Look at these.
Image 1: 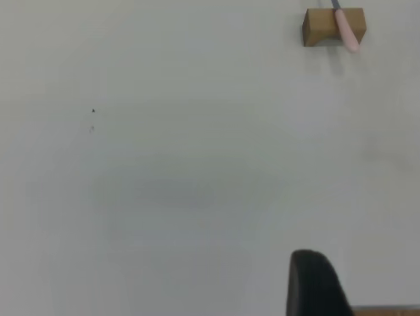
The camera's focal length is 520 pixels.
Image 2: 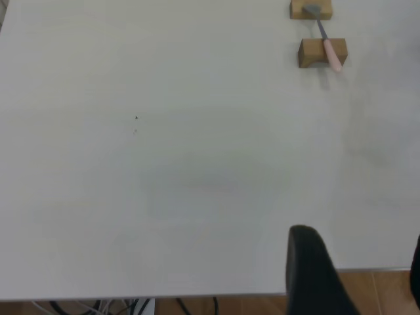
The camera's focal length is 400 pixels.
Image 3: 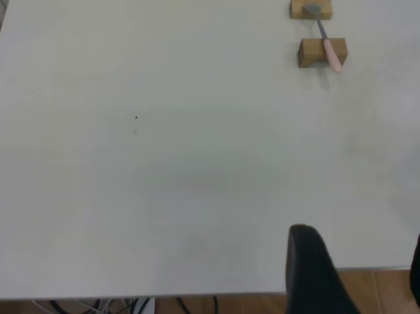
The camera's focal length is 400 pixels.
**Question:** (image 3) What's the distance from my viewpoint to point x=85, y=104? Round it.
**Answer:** ~55 cm

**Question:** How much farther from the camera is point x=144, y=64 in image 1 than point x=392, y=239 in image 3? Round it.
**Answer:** 10 cm

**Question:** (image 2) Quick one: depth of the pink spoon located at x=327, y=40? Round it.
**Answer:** ~55 cm

